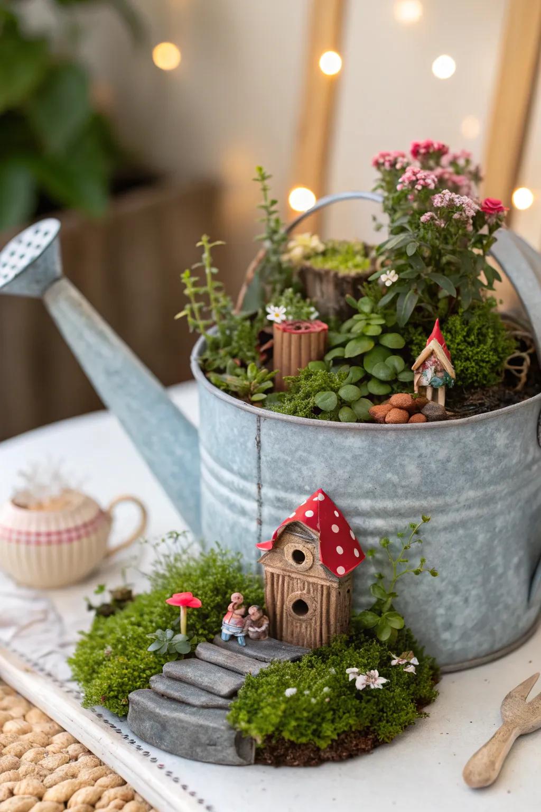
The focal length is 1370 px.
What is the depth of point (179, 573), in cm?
94.2
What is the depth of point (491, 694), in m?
0.889
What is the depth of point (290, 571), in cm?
86.0
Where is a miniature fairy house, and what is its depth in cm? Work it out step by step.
Pixel: (310, 574)
Edges: (301, 644), (320, 489)
Size in the image = √((320 − 301)² + (644 − 489)²) = 156 px
True size ≈ 9.7 cm
Distance from the camera = focal length × true size ÷ size in the image = 1370 × 9.7 ÷ 156 = 85.2 cm
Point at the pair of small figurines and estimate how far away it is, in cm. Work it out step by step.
Pixel: (243, 622)
Edges: (227, 610), (266, 637)
Size in the image = √((266 − 227)² + (637 − 610)²) = 47 px
True size ≈ 3.0 cm
Distance from the camera = focal length × true size ÷ size in the image = 1370 × 3.0 ÷ 47 = 87.4 cm
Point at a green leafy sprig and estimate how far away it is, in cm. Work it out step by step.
Pixel: (388, 589)
Edges: (376, 636), (423, 516)
Size in the image = √((423 − 376)² + (636 − 516)²) = 129 px
True size ≈ 8.2 cm
Distance from the camera = focal length × true size ÷ size in the image = 1370 × 8.2 ÷ 129 = 87.1 cm
